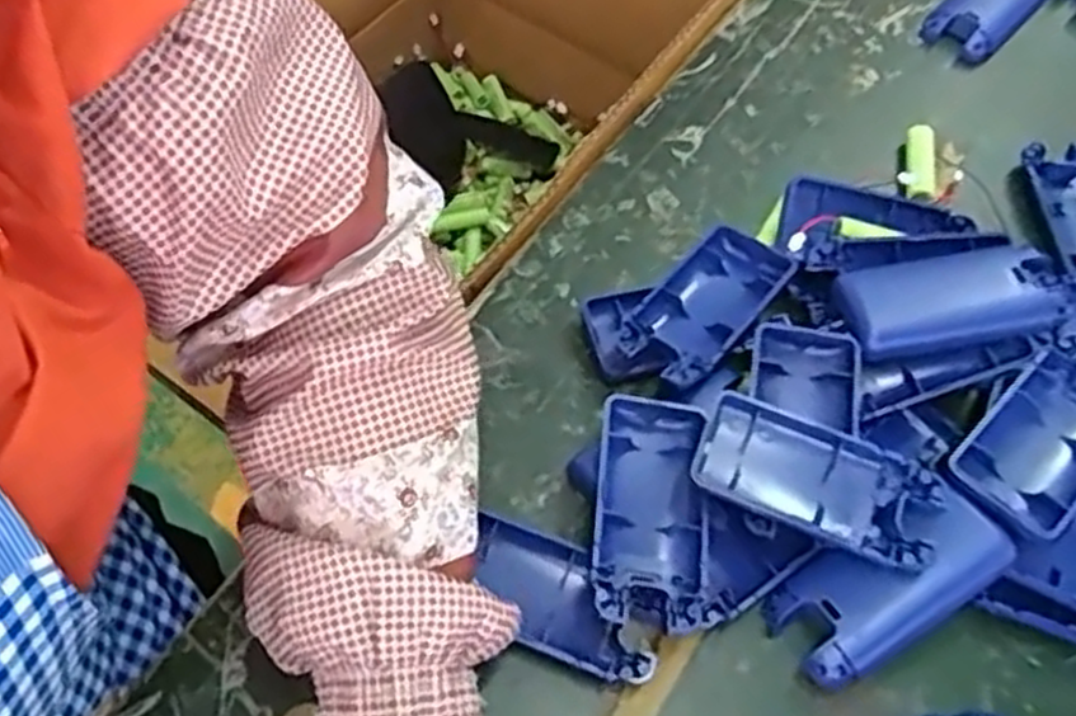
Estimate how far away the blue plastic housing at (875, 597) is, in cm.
36.2
